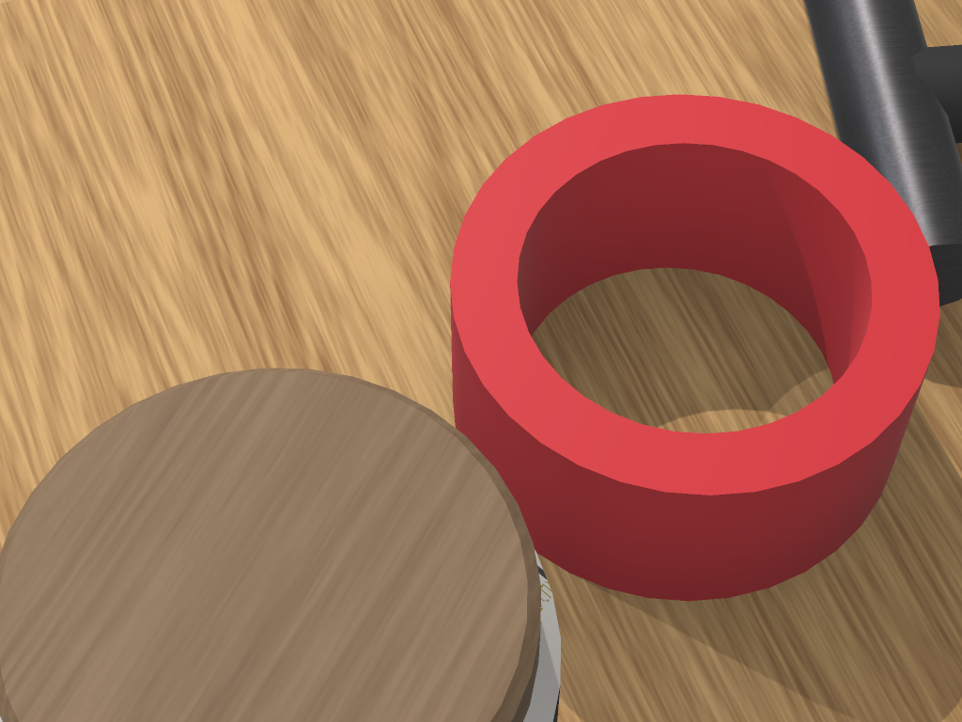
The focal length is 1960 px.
How far does point 938,123 sit from point 204,545? In mm, please. Just the number. 257
How far does point 402,490 sit from point 675,253? In mm, please. Just the number. 201
How far does point 181,696 sit from point 79,550? In mm, please. Just the number. 28
Could you estimate how far point 181,696 is from the camera? In mm, please. Just the number. 270
Distance of point 402,490 from the lens? In mm, please. Just the number. 288
How far is point 675,253 from me, looking through this camera? In mm, please. Just the number. 475
Please tell me whether point 204,545 or point 938,123 is farther from the camera. point 938,123
